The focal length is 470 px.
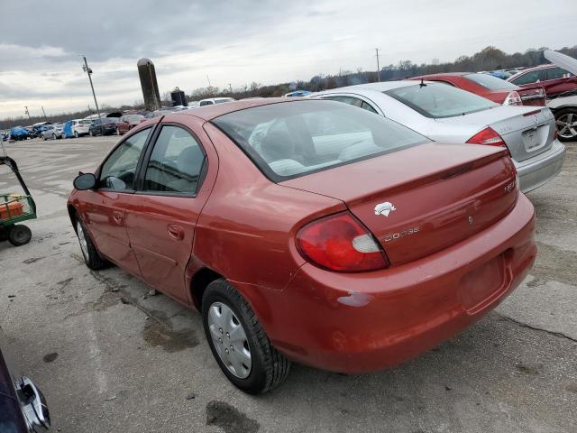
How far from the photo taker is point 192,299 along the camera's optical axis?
2824 millimetres

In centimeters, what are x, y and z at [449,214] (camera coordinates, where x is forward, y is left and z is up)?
(209, -72, 1)

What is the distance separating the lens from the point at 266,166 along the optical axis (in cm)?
242

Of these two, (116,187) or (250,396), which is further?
(116,187)

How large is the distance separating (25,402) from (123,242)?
2030 mm

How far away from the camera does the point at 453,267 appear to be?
2.03 m

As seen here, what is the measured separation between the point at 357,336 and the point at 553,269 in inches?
96.1

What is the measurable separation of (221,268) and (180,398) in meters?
0.84

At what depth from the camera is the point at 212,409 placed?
248 centimetres

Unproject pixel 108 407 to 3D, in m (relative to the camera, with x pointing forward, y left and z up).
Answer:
(2.61, 1.00, -1.06)

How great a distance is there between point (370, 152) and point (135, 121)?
30.5m

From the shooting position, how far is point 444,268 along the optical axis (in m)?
2.01

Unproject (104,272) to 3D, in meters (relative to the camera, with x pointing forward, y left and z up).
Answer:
(4.78, 1.87, -0.57)

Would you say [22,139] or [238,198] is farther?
[22,139]

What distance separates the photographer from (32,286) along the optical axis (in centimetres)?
466

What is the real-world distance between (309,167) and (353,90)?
10.8ft

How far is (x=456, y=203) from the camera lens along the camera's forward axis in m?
2.13

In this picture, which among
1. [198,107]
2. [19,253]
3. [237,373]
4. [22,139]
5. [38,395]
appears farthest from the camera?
[22,139]

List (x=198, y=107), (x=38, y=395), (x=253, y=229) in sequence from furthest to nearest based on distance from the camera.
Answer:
(x=198, y=107) → (x=253, y=229) → (x=38, y=395)

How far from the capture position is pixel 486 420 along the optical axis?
2156 mm

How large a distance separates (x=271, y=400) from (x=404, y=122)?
3220 millimetres

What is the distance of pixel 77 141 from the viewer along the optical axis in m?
33.1

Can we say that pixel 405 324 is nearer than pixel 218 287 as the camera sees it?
Yes
